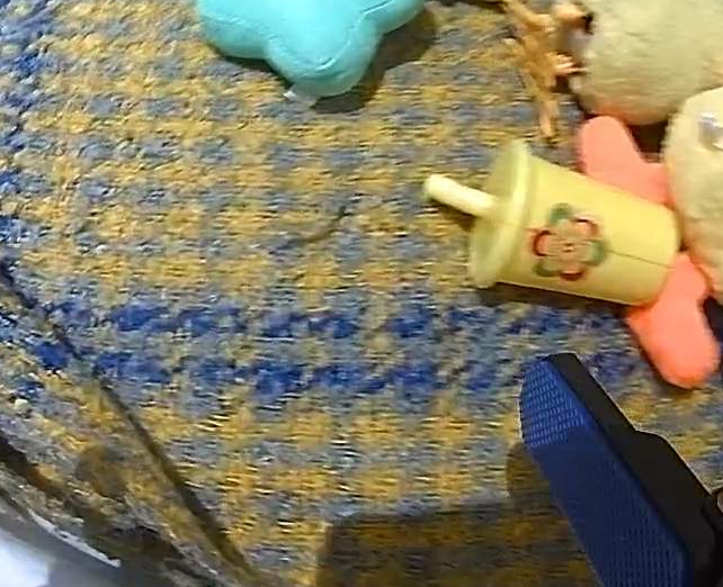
farther from camera (the surface at (573, 572) vs the surface at (355, 116)) ... surface at (355, 116)
the surface at (466, 549) camera depth (mm) ... 189
the surface at (204, 135) depth value (mm) ... 213
the surface at (610, 232) depth from viewpoint (mm) ... 182
